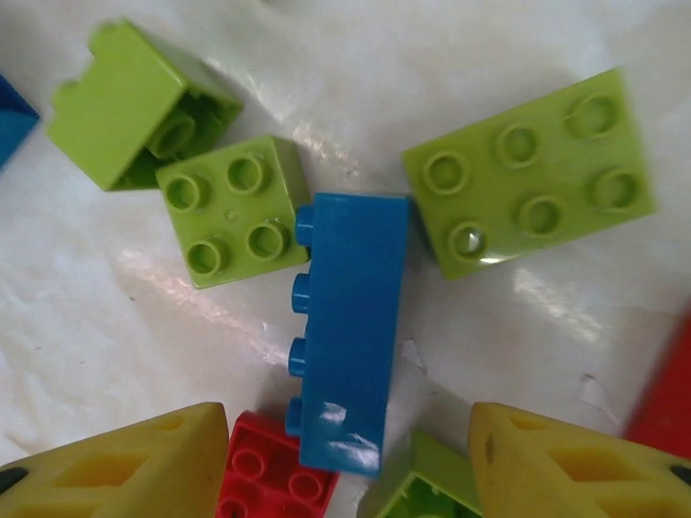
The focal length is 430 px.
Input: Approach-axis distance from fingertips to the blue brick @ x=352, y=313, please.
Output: 0.008 meters
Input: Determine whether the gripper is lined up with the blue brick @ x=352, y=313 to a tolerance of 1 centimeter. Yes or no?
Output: no
